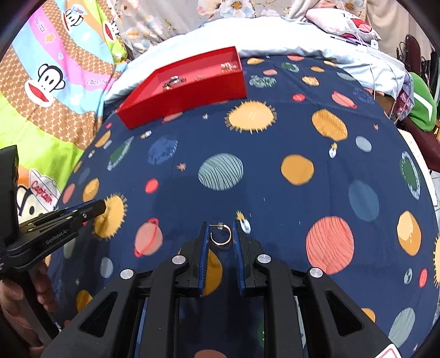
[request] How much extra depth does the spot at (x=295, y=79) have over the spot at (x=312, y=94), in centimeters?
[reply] 3.6
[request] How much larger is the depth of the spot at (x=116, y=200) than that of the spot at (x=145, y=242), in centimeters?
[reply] 4.4
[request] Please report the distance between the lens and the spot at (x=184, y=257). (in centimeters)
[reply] 7.6
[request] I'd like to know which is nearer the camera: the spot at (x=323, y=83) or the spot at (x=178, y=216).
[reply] spot at (x=178, y=216)
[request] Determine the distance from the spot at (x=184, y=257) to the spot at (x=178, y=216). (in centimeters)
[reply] 9.2
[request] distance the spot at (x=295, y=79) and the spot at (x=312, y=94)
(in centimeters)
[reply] 6.3
